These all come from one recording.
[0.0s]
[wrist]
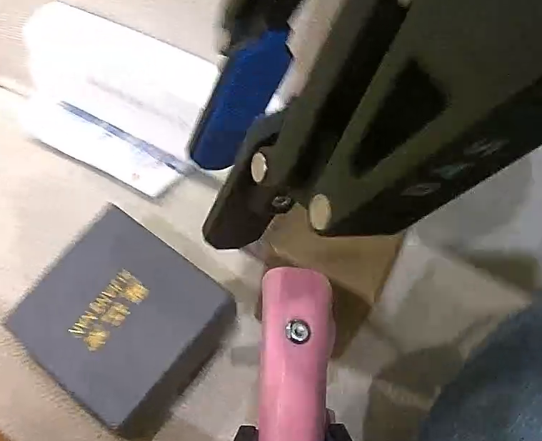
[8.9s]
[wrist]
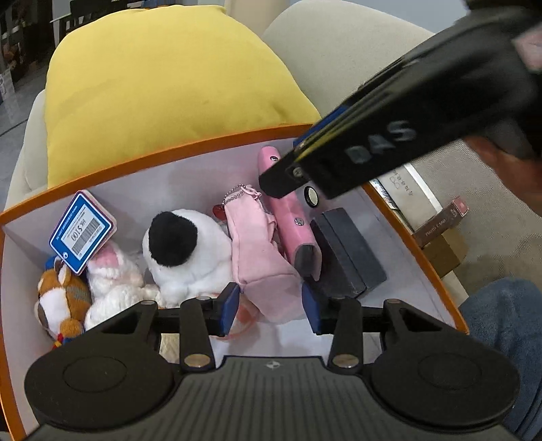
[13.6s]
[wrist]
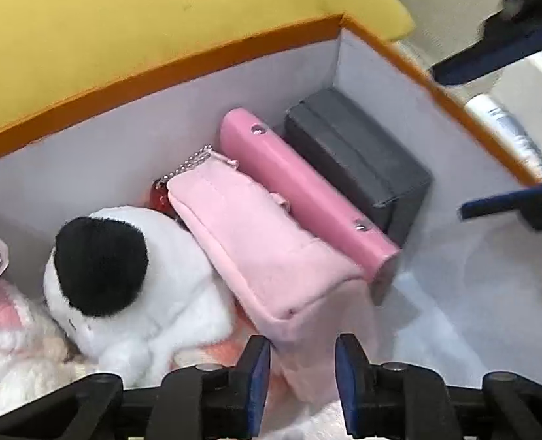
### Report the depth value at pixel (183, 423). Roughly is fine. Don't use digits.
eight centimetres

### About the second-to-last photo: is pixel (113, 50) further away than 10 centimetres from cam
yes

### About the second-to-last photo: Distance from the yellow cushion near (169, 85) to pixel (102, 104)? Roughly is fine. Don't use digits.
nine centimetres

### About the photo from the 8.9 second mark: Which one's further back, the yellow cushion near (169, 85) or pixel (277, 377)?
the yellow cushion near (169, 85)

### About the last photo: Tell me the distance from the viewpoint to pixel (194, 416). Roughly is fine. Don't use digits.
eight centimetres

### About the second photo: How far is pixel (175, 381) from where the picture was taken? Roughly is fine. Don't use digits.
five centimetres

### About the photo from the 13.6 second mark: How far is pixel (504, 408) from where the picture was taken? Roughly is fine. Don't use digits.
eight centimetres

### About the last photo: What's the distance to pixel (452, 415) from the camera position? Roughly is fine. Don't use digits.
eight centimetres

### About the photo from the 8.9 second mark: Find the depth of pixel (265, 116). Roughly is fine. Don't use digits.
twenty-nine centimetres

